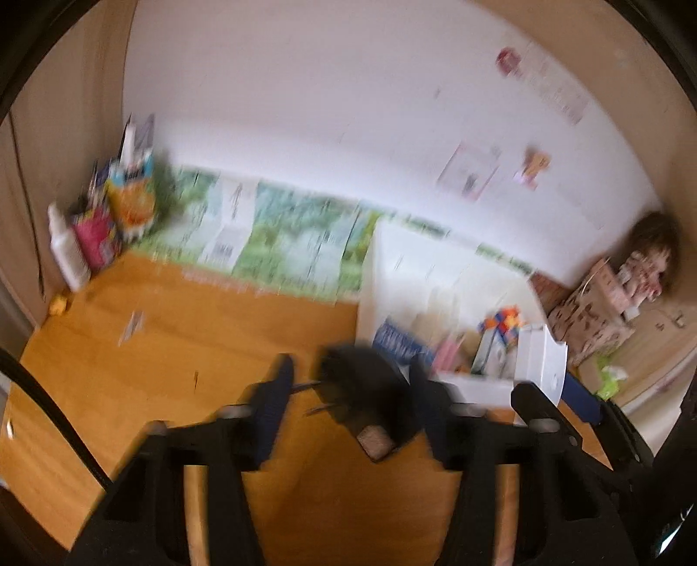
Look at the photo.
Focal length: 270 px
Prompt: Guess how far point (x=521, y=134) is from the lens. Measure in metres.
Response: 0.27

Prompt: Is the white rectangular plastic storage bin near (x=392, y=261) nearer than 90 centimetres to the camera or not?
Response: Yes

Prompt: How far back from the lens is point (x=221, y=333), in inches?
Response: 11

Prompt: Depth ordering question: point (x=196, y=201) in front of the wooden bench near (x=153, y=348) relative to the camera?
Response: No

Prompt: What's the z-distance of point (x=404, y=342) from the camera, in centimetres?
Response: 32

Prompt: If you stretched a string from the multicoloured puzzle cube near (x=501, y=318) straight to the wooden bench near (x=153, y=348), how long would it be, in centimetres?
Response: 49

